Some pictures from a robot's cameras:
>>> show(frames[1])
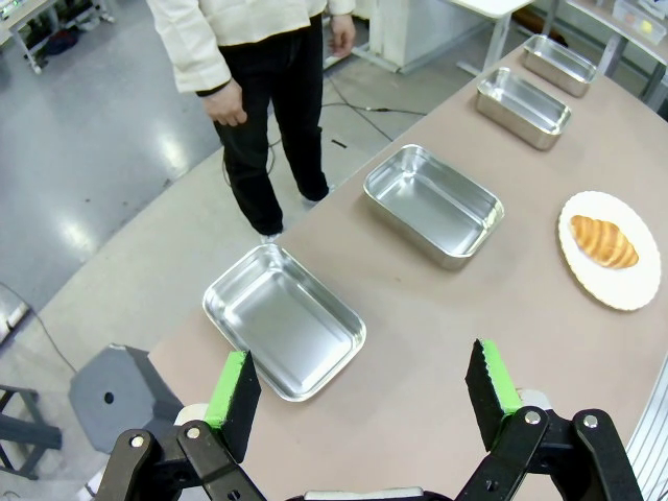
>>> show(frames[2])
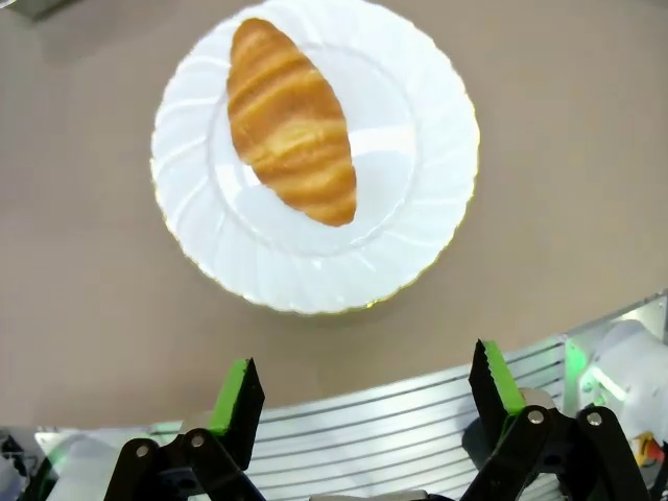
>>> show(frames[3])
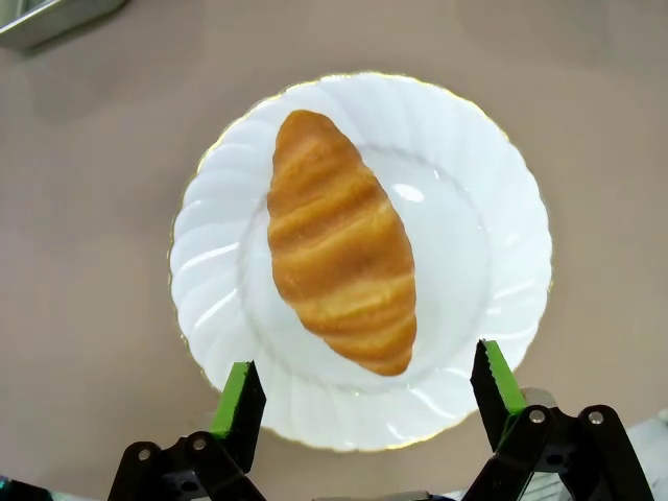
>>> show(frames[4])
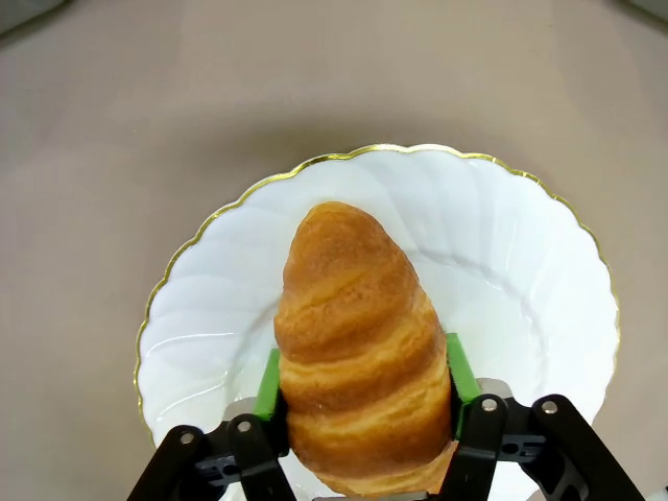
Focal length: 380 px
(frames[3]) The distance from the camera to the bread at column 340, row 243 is 16.6cm.
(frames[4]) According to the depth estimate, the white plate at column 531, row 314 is 14.2cm from the camera.
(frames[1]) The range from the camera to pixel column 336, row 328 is 47.4cm.
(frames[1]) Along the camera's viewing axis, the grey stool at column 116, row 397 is 85.1cm out.
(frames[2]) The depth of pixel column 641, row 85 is 26.0cm.
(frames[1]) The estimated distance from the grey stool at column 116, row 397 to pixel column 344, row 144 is 146.6cm.
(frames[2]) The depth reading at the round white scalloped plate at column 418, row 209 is 25.5cm.
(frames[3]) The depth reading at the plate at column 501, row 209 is 20.2cm.
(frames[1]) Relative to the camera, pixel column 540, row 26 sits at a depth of 224.9cm.
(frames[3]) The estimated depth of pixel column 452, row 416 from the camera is 22.6cm.
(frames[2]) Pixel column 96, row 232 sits 25.1cm from the camera.
